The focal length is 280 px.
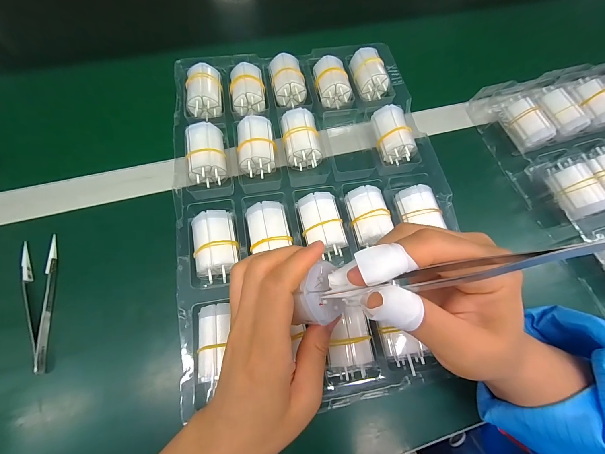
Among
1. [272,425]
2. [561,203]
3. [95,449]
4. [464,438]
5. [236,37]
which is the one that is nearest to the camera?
[272,425]

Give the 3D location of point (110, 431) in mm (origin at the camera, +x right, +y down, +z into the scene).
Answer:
(-299, 319, 440)

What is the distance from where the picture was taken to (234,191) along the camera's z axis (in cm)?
31.4

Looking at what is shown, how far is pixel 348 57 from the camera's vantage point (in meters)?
0.379

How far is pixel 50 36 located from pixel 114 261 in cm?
105.7

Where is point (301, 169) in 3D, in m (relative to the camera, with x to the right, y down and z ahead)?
(-0.001, -0.066, 0.320)

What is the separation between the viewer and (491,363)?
0.142m

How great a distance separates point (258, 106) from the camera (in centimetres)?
33.9

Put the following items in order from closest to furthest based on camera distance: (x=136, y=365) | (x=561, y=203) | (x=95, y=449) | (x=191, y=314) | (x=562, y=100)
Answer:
(x=191, y=314) < (x=561, y=203) < (x=562, y=100) < (x=95, y=449) < (x=136, y=365)

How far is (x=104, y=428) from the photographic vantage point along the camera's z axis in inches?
17.11

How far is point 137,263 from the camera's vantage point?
521 mm

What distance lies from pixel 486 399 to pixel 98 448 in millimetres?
525

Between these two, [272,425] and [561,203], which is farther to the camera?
[561,203]

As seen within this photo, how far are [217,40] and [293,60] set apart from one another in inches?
51.15

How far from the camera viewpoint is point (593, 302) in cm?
29.0

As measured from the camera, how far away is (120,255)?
0.493m

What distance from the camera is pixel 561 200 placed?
1.037 feet

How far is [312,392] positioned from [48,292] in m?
0.262

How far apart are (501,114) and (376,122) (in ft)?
0.533

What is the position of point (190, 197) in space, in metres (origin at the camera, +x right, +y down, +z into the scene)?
(-0.116, -0.031, 0.294)

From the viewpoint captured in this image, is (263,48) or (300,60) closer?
(300,60)

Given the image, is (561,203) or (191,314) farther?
(561,203)

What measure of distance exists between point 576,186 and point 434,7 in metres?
1.498
